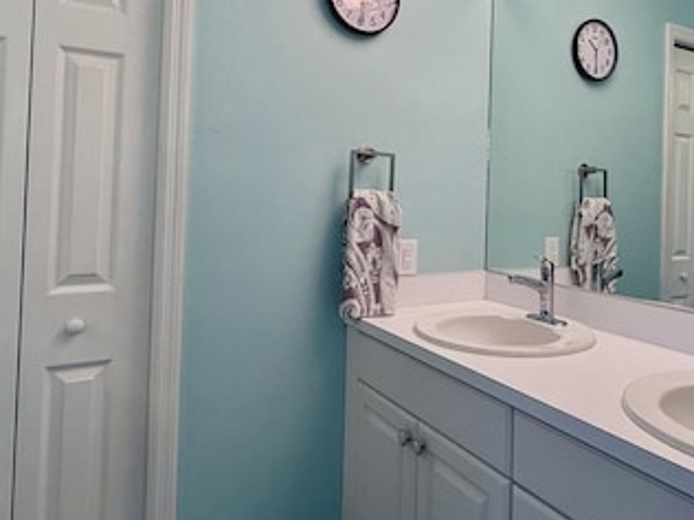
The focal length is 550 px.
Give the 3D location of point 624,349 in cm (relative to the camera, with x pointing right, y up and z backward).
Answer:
(69, -21, -131)

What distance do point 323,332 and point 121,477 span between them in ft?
1.99

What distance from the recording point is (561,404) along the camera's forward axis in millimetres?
955

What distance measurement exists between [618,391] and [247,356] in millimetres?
977

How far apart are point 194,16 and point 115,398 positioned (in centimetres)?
100

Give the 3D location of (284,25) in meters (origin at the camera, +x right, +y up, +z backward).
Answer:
(-0.17, 0.68, -1.50)

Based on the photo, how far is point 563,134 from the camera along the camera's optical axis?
1607 millimetres

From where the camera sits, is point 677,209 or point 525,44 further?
point 525,44

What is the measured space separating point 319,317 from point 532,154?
85cm

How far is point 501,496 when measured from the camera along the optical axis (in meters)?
1.11

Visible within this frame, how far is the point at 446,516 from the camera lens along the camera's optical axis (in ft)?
4.18

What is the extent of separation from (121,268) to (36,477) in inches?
20.3

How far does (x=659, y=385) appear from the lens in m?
0.99

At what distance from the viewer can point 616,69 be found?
1.43 m

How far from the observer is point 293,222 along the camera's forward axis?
1602 mm

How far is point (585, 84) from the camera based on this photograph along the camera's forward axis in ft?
5.04

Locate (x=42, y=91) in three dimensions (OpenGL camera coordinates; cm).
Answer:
(-71, 42, -137)

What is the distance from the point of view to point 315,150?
5.22 feet

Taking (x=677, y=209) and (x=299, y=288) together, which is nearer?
(x=677, y=209)

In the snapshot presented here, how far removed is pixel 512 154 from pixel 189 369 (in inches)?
46.3
